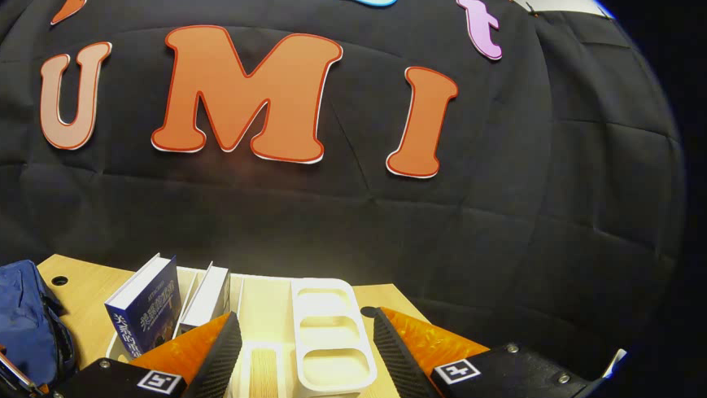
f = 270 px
depth at the surface at x=280, y=246 ... 59 centimetres.
depth reading for the bookshelf @ x=334, y=358 ... 28 centimetres.
camera-to-surface at x=343, y=354 distance ... 29 centimetres.
the surface at x=130, y=177 camera distance ... 41 centimetres.
the surface at x=392, y=12 depth ... 48 centimetres.
distance the surface at x=130, y=177 to the surface at x=343, y=354 ... 56 centimetres.
